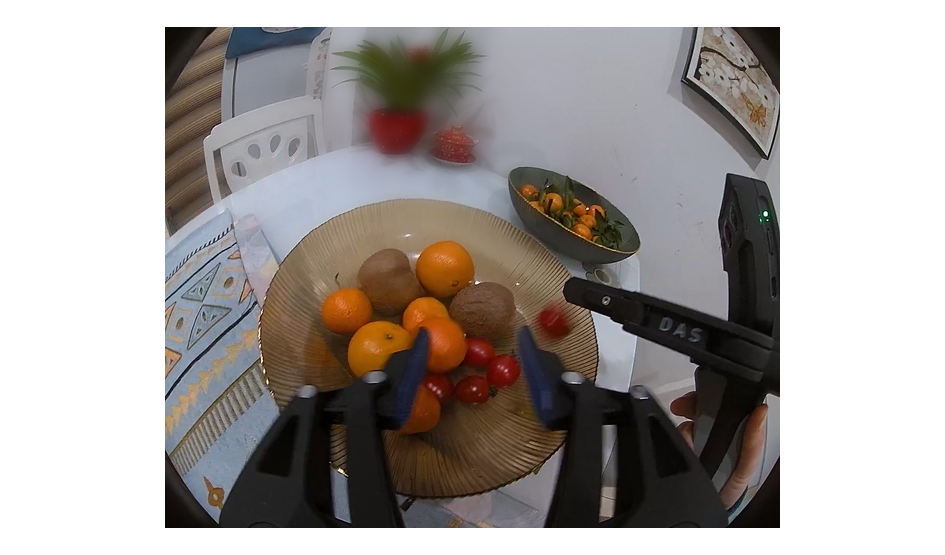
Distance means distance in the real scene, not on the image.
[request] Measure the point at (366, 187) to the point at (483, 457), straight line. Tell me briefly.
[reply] Around 437 millimeters.
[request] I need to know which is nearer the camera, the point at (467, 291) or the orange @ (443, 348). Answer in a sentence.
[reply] The orange @ (443, 348) is closer to the camera.
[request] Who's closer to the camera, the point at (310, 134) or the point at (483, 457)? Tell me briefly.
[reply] Looks like the point at (483, 457).
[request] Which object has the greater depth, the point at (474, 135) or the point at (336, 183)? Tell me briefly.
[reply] Looks like the point at (474, 135).
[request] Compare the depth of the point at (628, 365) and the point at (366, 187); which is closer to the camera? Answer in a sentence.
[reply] The point at (628, 365) is nearer.
